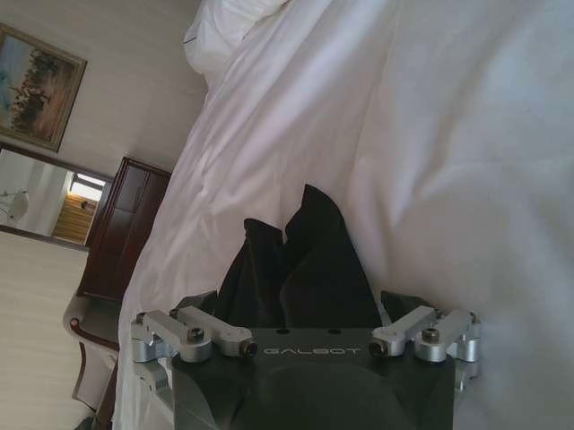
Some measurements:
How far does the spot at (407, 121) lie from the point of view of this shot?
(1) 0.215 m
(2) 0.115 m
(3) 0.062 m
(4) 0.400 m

1

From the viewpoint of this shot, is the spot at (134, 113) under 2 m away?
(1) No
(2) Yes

1

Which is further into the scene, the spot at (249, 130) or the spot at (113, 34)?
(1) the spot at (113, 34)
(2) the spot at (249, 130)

1

